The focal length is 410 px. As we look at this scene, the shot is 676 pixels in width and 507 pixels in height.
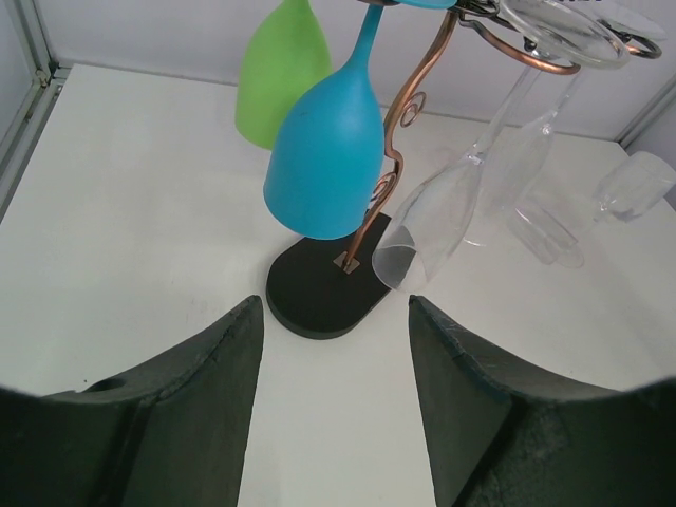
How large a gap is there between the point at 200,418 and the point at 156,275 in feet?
1.328

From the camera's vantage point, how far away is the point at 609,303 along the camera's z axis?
600 millimetres

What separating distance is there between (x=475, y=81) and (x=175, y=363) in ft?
2.780

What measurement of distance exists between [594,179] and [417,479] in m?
0.708

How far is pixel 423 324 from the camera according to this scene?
0.122 metres

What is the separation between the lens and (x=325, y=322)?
445mm

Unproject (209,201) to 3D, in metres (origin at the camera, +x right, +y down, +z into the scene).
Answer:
(-0.170, -0.069, 0.531)

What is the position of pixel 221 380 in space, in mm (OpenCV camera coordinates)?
(-28, 29, 95)

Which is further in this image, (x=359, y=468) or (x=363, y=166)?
(x=359, y=468)

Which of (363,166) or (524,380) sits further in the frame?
(363,166)

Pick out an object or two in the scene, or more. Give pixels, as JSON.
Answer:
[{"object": "clear wine glasses", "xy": [437, 223]}]

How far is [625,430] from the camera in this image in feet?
0.136

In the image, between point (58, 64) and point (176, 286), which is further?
point (58, 64)

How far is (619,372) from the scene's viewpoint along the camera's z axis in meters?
0.525

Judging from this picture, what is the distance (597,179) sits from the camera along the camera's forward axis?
81.5 cm

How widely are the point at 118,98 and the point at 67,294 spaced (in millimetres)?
343

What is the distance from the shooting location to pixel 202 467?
0.083 metres

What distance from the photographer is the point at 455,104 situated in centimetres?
83.0
